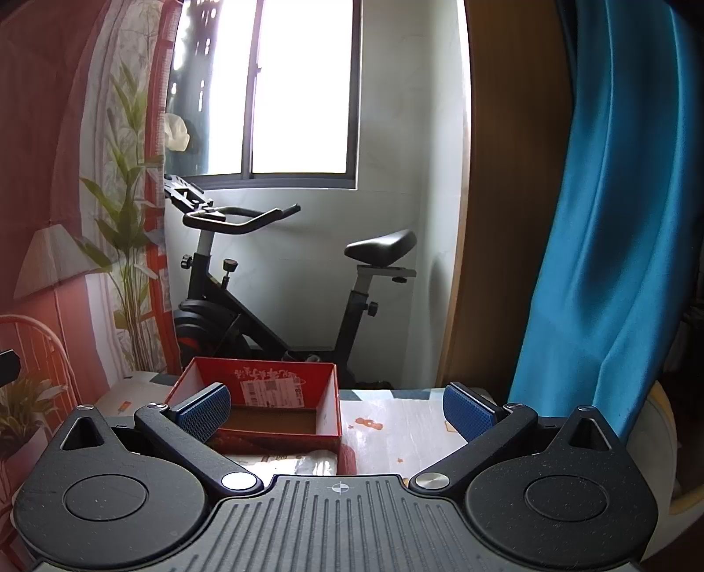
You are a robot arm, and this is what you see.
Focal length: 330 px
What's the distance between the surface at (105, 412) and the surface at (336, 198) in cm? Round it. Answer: 112
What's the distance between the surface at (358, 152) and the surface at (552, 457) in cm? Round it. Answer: 135
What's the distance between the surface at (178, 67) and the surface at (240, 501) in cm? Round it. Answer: 196
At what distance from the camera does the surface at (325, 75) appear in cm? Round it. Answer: 125
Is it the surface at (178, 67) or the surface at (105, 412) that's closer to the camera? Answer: surface at (105, 412)
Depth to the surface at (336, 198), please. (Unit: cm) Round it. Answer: 130
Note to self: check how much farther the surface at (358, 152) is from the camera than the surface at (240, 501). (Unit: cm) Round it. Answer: 118
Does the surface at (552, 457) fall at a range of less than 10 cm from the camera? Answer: yes
